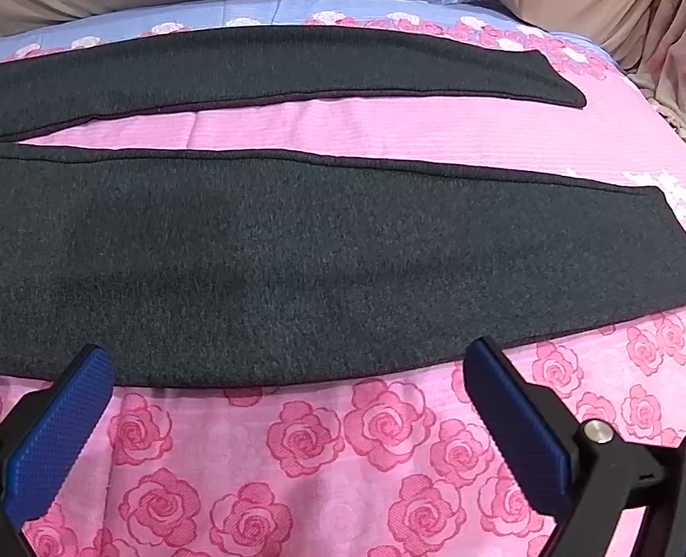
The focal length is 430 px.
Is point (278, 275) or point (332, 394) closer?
point (332, 394)

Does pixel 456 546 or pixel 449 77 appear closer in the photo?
pixel 456 546

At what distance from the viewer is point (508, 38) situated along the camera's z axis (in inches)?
17.78

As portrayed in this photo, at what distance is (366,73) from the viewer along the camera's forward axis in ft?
1.121

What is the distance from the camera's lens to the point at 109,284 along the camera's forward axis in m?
0.189

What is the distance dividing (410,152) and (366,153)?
0.032 meters

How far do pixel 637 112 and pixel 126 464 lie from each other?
561 mm

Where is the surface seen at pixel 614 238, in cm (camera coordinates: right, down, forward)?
(18.8, -2.0, 25.1)

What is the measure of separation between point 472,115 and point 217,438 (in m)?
0.304

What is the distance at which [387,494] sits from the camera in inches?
5.98

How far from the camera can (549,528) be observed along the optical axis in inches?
5.64

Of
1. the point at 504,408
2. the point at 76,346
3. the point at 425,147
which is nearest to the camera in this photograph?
the point at 504,408

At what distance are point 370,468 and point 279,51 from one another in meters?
0.345

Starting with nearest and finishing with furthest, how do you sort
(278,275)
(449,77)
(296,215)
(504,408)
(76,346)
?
(504,408) < (76,346) < (278,275) < (296,215) < (449,77)

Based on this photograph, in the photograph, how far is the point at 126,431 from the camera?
152 mm

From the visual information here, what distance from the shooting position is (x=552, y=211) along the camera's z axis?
10.11 inches

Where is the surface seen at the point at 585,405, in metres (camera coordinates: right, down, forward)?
(0.121, 0.066, 0.181)

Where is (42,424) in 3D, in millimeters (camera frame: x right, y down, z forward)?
(-59, 33, 68)

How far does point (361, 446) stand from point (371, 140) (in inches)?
8.06

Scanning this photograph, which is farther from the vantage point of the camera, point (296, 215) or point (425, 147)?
point (425, 147)

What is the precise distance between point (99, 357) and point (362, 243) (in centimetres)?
15.0

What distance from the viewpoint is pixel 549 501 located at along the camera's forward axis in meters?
0.070

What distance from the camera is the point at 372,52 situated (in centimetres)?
36.5
